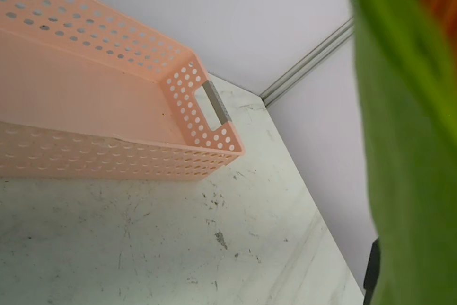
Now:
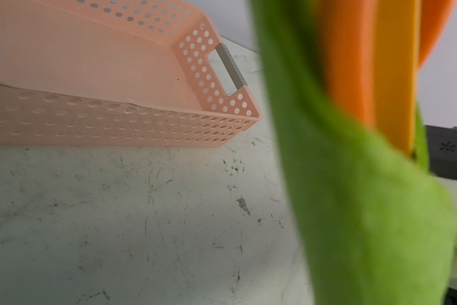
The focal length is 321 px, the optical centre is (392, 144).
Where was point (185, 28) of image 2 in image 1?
[174, 66]
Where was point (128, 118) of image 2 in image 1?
[111, 152]
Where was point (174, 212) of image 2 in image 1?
[150, 246]
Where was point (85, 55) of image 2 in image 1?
[73, 90]
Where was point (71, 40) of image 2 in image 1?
[61, 76]
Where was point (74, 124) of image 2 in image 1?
[58, 157]
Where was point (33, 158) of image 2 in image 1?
[12, 190]
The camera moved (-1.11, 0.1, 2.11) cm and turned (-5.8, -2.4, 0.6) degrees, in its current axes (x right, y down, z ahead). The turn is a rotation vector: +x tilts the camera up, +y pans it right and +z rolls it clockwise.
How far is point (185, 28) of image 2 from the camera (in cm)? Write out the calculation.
Match in image 1: (174, 66)
Lens distortion: small, but non-square pixels can throw off triangulation
Estimated depth ~ 51.8 cm
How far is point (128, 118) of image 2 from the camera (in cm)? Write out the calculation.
Match in image 1: (111, 152)
Lens distortion: small
Corrected for the turn = (111, 152) rotated by (5.8, 2.4, -0.6) degrees = (133, 123)
Shift in x = 133 - 128 = 5 px, too small to triangulate
Estimated depth ~ 32.5 cm
